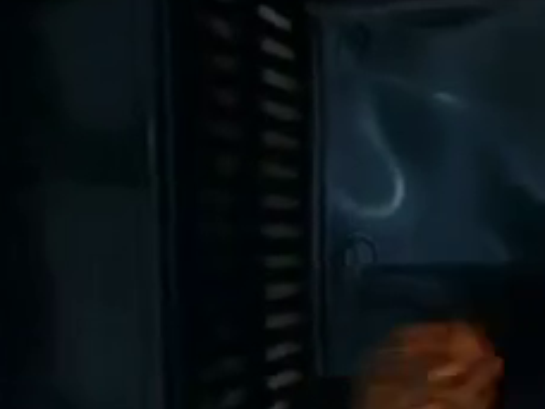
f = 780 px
Using depth, how far is the point at 99,94 from the orange trinket at 429,379? Reply in plain English. Answer: Estimated: 11.4 centimetres.
is the camera less than 40 centimetres away from the point at 139,261 Answer: yep
The point at 297,383 or the point at 99,94: which one is nearer the camera? Reply in plain English. Answer: It's the point at 297,383.
Say the depth of the point at 455,271. Reply in plain English. Answer: Roughly 18.1 centimetres.
What depth does the camera see the orange trinket at 429,379 at? Reply in plain English. Answer: I'd say 16.9 centimetres.
the camera and the point at 323,51 more than 38 centimetres apart? Answer: nope
